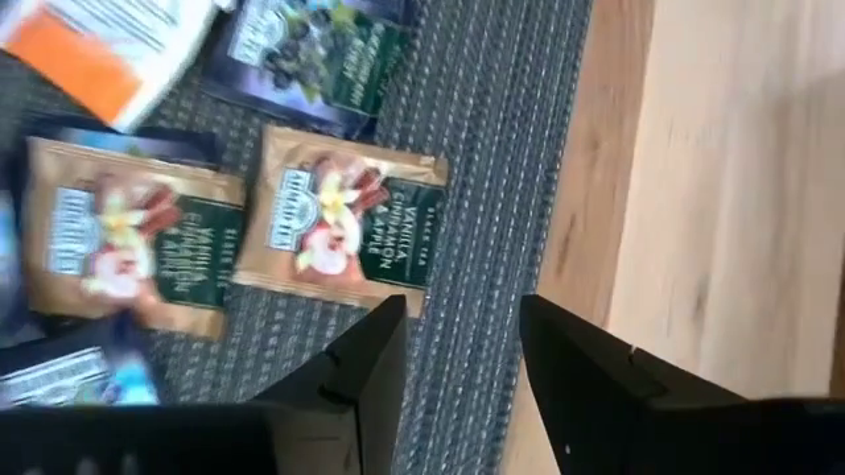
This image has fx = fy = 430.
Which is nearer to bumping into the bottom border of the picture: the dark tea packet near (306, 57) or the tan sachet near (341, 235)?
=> the tan sachet
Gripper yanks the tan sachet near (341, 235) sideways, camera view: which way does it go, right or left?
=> right
